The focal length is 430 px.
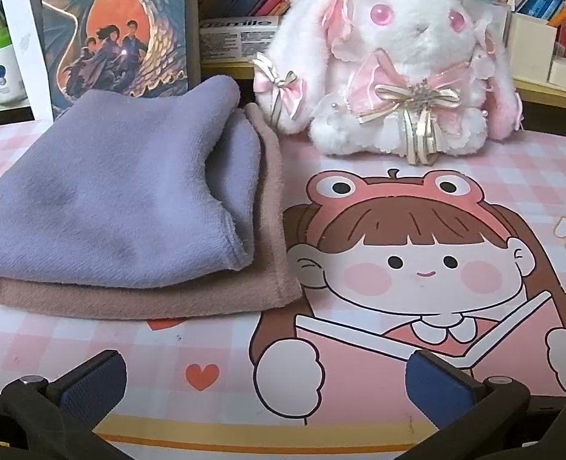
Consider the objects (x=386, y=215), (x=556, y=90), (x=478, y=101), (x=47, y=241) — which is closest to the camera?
(x=47, y=241)

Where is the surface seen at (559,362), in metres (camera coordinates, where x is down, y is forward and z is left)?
(0.071, 0.197, -0.153)

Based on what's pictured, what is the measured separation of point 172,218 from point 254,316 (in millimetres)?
68

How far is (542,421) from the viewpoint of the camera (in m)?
0.072

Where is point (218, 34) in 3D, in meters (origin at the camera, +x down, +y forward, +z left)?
(-0.199, 0.408, 0.064)

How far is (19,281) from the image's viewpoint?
0.683ft

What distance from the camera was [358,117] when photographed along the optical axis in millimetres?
319

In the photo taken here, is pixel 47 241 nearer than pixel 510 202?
Yes

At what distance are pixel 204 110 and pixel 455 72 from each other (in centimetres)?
19.5

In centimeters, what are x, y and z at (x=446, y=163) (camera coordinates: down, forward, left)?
(-5.7, 34.8, -13.8)

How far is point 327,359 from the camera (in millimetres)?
209

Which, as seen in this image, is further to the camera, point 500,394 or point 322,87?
point 322,87

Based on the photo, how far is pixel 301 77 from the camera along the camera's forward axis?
1.038 ft

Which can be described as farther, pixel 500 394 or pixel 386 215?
pixel 386 215

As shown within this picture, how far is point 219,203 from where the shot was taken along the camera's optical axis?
0.652 ft

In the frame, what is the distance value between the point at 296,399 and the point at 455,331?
9.4 centimetres

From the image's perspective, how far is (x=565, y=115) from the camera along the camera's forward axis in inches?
16.44

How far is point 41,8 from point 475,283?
47.3 cm

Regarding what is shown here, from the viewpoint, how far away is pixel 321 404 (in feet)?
0.620

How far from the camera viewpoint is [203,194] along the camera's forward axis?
20.5 centimetres

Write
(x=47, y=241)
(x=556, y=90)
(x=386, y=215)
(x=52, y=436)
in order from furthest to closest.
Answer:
(x=556, y=90) > (x=386, y=215) > (x=47, y=241) > (x=52, y=436)

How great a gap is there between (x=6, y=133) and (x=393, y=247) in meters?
0.436

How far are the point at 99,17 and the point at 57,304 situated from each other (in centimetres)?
28.4
